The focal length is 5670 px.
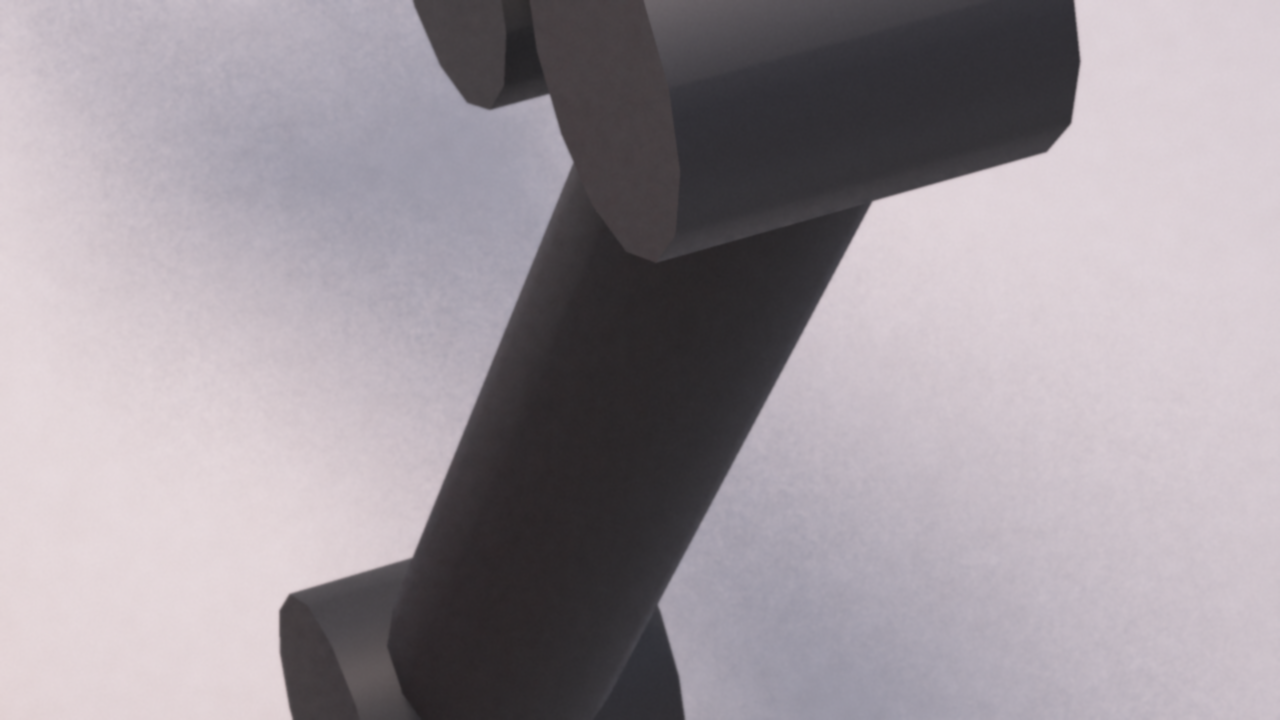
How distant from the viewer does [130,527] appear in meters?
1.636

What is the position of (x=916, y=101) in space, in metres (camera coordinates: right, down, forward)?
(0.053, -0.049, 1.082)

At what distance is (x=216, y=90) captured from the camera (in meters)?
1.714

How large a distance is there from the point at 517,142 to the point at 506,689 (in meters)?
0.357

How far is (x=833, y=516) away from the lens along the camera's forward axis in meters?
1.668

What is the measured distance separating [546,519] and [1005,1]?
0.830ft

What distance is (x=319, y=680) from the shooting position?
1465 mm

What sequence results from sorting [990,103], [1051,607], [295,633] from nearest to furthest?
[990,103] < [295,633] < [1051,607]

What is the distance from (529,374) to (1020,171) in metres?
0.511

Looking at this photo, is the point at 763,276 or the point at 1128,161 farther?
the point at 1128,161

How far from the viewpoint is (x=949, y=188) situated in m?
1.730

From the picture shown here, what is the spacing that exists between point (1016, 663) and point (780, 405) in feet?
0.349

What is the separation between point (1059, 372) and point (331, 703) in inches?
12.96

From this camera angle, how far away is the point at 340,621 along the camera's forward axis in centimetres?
144.9

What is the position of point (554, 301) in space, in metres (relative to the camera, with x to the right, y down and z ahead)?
(-0.018, -0.013, 1.216)

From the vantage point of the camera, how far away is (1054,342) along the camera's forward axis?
1.707 metres

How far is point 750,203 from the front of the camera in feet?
3.556

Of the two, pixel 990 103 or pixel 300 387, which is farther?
pixel 300 387

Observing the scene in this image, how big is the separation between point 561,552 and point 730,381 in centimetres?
11.1

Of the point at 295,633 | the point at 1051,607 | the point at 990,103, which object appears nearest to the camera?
the point at 990,103

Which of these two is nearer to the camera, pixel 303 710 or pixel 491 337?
pixel 303 710

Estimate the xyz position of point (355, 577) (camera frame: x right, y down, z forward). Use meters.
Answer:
(-0.074, 0.056, 1.473)

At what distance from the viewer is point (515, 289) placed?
1.692 metres
